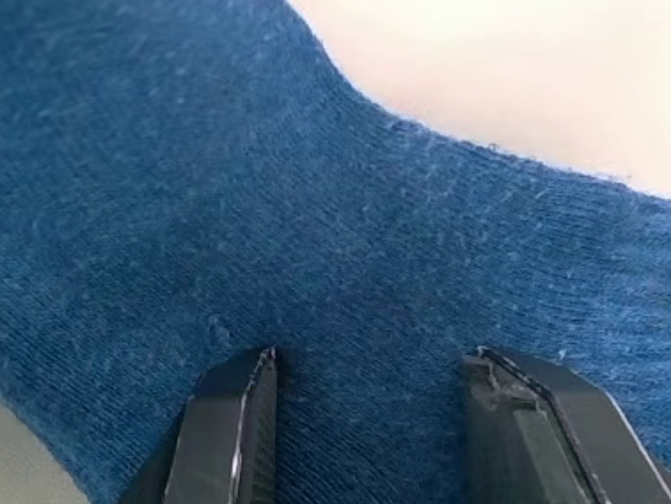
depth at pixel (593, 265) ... 10.9cm
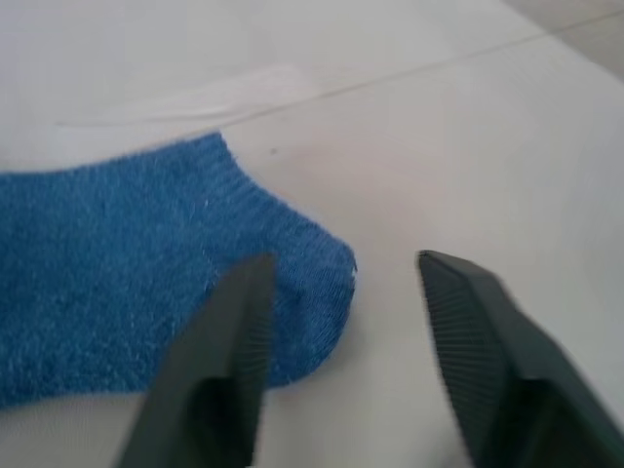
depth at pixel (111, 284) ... 11.5cm
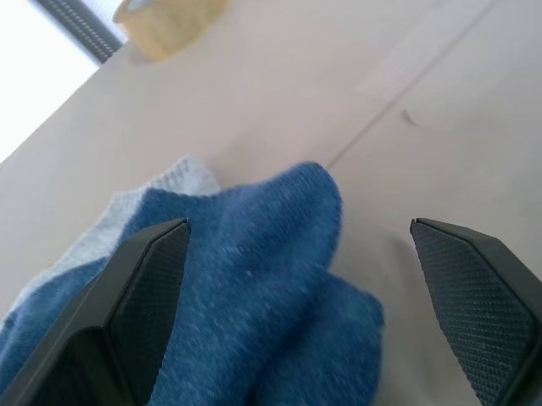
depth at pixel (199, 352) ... 9.3cm
